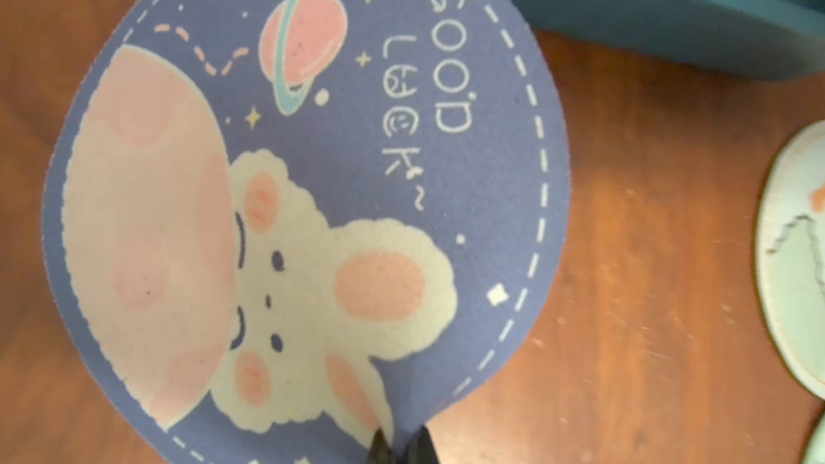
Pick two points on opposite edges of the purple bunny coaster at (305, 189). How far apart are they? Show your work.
True size ≈ 13.3 cm
Edge pixels: (128, 13), (485, 380)
Size in pixels = √((485 - 128)² + (380 - 13)²) = 512 px
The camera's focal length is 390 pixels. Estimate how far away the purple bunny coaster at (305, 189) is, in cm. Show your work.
Depth = focal length × true size / size in pixels = 390 × 13.3 / 512 = 10.1 cm
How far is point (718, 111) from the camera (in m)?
0.237
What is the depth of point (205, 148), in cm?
10.6
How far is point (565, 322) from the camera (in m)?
0.199
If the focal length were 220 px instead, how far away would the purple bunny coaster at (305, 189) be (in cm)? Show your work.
Depth = focal length × true size / size in pixels = 220 × 13.3 / 512 = 5.7 cm
